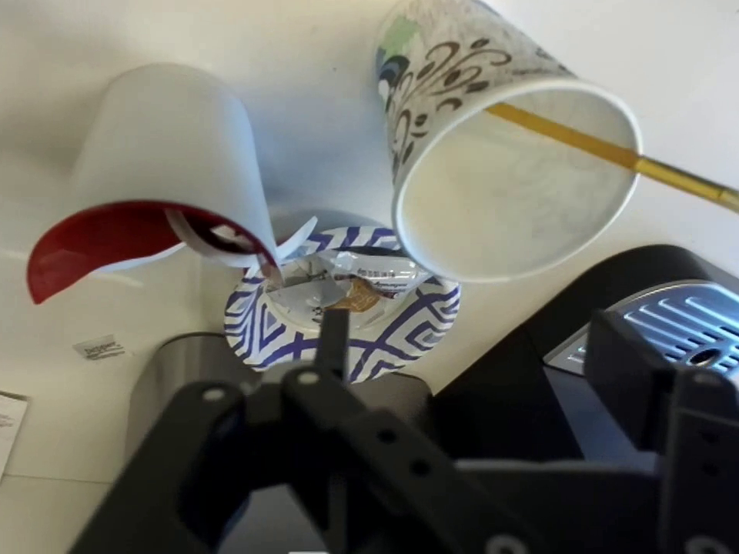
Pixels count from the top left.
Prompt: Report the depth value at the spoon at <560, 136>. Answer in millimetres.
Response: approximately 195 mm

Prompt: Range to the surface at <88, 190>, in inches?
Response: approximately 7.4 in

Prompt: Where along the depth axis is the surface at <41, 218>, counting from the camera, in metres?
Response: approximately 0.301 m

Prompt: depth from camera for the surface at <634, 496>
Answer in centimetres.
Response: approximately 8.9 cm

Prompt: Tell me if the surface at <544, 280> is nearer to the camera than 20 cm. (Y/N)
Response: N

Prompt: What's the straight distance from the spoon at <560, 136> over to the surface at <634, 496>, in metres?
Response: approximately 0.137 m

